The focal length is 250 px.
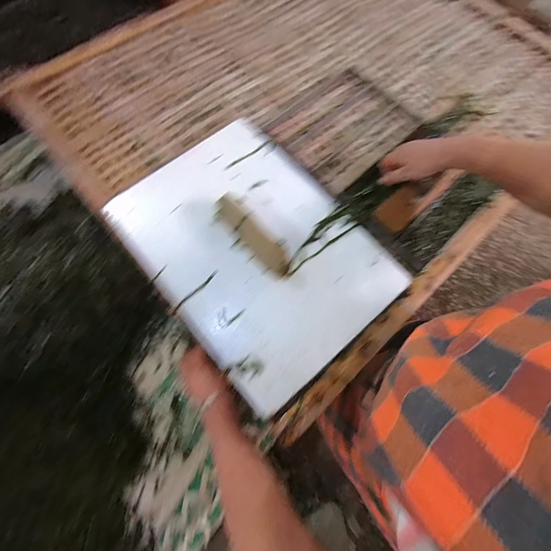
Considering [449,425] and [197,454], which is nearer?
[449,425]

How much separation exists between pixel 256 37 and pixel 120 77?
296 mm

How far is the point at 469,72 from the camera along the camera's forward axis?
1.769ft

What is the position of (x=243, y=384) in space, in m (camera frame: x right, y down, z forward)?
(-0.042, 0.140, 0.326)

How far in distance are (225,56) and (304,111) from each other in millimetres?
213

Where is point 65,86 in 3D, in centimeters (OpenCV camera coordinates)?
(-40.0, -35.9, 48.2)

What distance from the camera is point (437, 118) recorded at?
0.490 metres

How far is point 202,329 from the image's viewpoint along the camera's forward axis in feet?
1.104

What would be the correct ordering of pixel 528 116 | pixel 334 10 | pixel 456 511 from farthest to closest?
pixel 334 10 > pixel 528 116 > pixel 456 511

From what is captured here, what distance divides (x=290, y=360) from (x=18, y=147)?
753mm

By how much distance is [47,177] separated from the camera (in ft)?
1.848

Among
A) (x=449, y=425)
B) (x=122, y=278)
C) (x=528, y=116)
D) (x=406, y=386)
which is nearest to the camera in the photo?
(x=449, y=425)

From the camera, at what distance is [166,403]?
45.1 centimetres

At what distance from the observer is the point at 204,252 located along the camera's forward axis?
37.3 cm

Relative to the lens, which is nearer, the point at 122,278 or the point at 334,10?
the point at 122,278

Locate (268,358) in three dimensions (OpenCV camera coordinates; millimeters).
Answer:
(-9, 110, 335)

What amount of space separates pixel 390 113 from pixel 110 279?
1.966ft

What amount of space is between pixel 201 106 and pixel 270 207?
26.2cm

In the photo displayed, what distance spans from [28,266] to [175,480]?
16.24 inches

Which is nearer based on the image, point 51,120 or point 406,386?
point 406,386

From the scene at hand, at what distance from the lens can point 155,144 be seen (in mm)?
446

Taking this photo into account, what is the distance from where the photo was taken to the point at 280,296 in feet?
1.178

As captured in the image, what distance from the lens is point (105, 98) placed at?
1.544 feet
